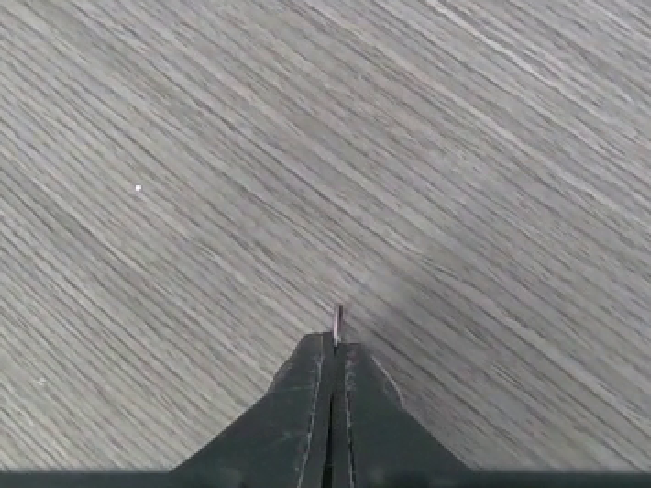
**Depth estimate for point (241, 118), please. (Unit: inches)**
The camera is separated from point (241, 118) by 6.8 in.

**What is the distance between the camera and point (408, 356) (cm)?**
The z-distance from the camera to point (408, 356) is 15.5 cm.

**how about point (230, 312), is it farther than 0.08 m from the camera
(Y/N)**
Y

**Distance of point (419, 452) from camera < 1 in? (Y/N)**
N

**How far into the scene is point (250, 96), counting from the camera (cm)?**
Point (250, 96) appears at a camera distance of 17.4 cm.

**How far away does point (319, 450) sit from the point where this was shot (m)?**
The range from the camera to point (319, 450) is 0.090 m.

